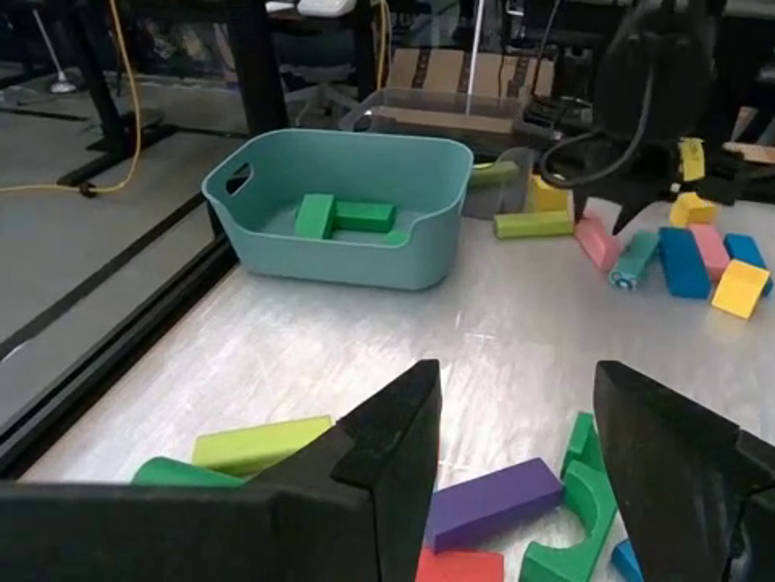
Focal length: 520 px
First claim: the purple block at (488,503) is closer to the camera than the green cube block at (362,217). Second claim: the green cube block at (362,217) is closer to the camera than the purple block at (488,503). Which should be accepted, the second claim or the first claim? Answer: the first claim
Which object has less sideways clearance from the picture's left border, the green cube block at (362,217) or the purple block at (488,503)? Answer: the green cube block
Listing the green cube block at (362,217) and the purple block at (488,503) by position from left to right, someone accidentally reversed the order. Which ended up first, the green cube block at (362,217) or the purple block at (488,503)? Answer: the purple block
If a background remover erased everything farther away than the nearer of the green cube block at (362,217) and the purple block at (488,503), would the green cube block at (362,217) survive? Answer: no
